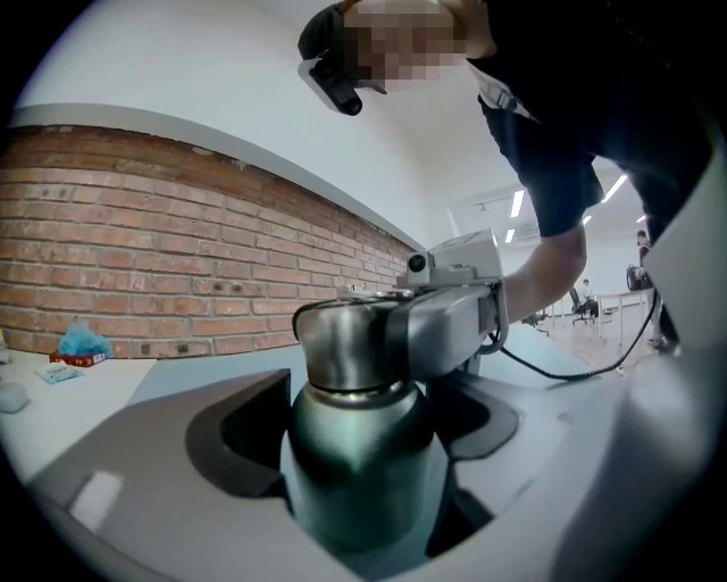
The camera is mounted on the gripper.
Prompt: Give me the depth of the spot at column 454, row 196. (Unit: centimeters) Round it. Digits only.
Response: 163

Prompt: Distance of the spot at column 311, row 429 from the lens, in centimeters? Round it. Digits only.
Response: 8

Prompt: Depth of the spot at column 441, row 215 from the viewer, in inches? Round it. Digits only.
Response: 67

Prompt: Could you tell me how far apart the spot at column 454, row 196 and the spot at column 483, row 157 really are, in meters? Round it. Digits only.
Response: 0.62

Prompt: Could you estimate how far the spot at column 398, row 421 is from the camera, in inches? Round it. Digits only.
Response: 3

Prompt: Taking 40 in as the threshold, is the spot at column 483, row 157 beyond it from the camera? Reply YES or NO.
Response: YES

